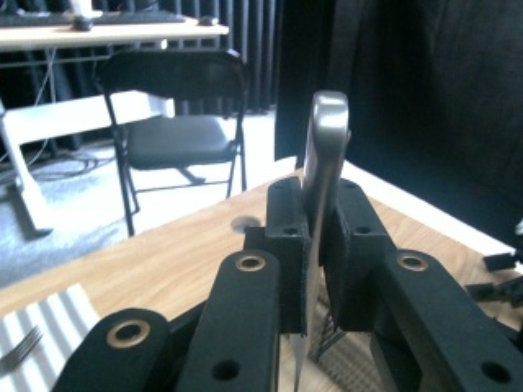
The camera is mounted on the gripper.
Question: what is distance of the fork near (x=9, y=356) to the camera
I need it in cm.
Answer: 37.8 cm

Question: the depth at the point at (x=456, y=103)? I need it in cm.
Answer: 122.1 cm

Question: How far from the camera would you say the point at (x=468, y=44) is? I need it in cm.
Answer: 113.4 cm

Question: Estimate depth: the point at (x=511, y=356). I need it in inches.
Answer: 1.9 in

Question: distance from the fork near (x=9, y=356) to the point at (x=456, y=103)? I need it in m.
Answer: 1.369 m

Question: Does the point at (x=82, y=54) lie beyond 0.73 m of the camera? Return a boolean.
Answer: true

